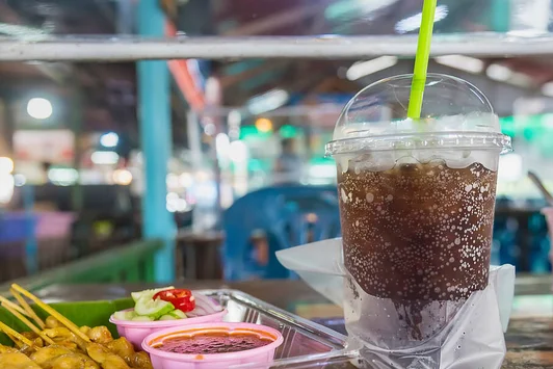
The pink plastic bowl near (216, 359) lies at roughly 17.3 in from the camera.
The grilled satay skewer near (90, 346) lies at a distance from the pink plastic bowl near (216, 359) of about 3.4 in.
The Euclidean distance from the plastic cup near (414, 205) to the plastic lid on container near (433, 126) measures 1.7 in.
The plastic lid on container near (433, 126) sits 18.8 in from the camera.
